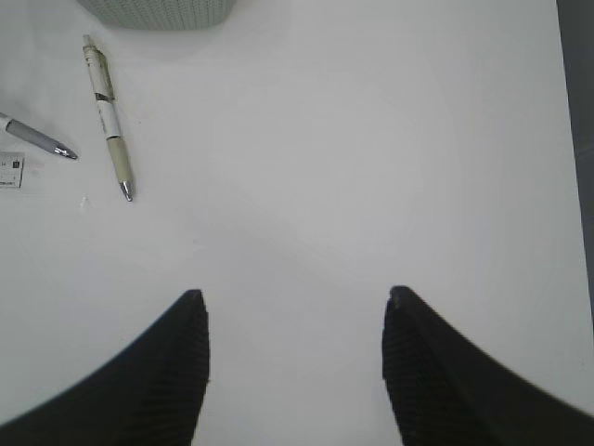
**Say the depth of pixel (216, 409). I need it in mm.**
376 millimeters

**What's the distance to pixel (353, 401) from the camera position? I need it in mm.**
390 millimeters

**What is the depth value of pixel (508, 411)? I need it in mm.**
67 millimeters

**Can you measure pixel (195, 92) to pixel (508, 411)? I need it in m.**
0.386 meters

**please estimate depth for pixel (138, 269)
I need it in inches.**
15.1 inches

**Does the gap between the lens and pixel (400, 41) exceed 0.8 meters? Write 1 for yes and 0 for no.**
0

